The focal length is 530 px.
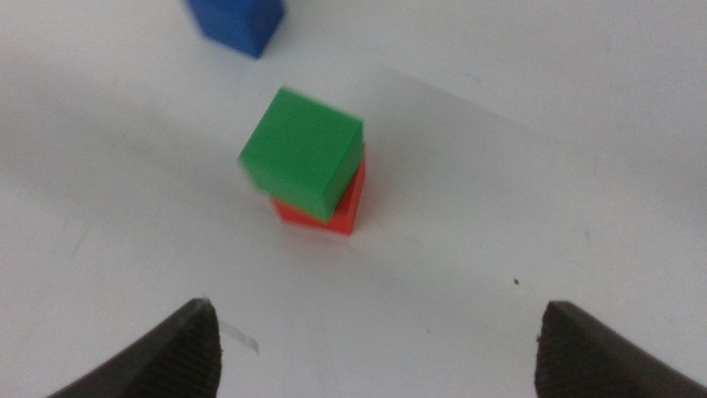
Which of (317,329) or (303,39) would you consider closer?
(317,329)

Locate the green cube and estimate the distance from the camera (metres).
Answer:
(301,149), 0.290 metres

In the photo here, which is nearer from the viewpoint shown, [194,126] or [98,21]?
[194,126]

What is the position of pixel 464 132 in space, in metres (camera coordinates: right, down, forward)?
(0.084, -0.050, 0.396)

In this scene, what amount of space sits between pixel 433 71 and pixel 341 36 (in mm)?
79

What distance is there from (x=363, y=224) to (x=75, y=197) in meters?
0.21

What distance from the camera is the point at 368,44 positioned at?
41.9cm

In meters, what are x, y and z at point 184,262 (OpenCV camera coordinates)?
(-0.118, 0.044, 0.369)

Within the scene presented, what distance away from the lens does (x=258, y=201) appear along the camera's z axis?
38.1 centimetres

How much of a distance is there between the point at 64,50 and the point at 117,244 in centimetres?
17.1

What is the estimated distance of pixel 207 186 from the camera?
386 millimetres

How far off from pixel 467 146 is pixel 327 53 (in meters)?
0.13

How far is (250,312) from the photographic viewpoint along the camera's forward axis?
14.07 inches

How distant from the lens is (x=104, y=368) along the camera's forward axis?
0.09 m

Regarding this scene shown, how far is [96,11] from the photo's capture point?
1.425 feet

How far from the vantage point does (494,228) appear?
372mm

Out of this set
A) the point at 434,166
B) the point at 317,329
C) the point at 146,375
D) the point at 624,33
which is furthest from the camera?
the point at 624,33

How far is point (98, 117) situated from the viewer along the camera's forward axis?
40.5 cm
